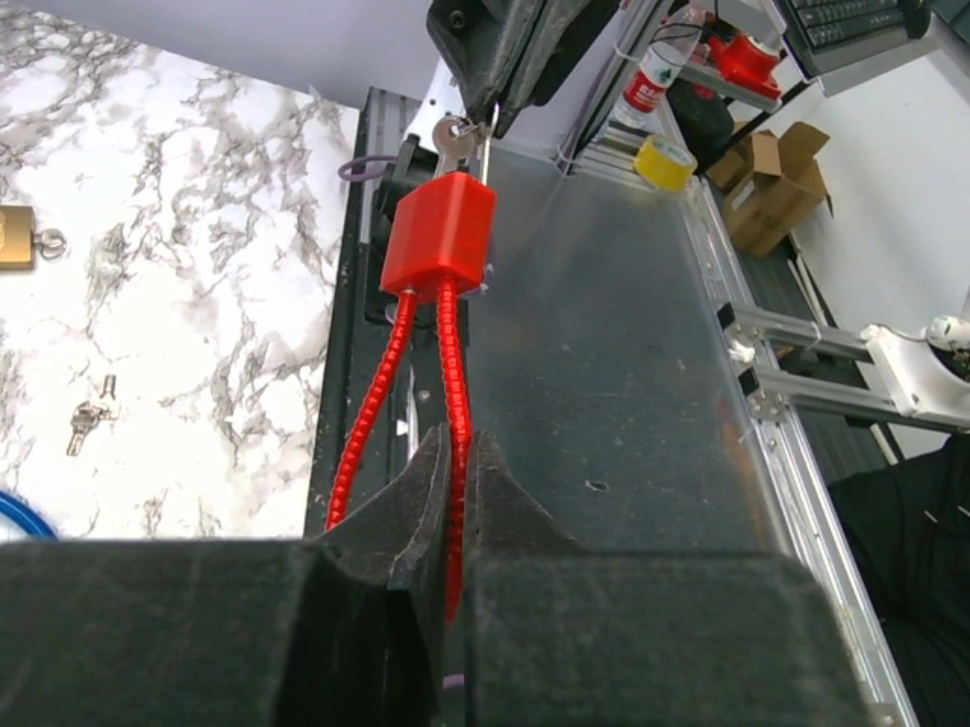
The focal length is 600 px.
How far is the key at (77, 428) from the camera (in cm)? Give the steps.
Real span ≈ 3.5 cm
Opposite edges: (68, 444), (93, 404)
Span in the image = √((93 - 68)² + (444 - 404)²) = 47 px
Depth = focal length × real span / span in the image = 600 × 3.5 / 47 = 44.7 cm
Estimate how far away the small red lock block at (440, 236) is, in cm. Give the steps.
Real span ≈ 3.8 cm
Opposite edges: (426, 302), (454, 172)
Span in the image = √((454 - 426)² + (302 - 172)²) = 133 px
Depth = focal length × real span / span in the image = 600 × 3.8 / 133 = 17.1 cm
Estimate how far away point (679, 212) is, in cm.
95.6
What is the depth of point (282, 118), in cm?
73.3
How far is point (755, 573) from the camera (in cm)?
3.3
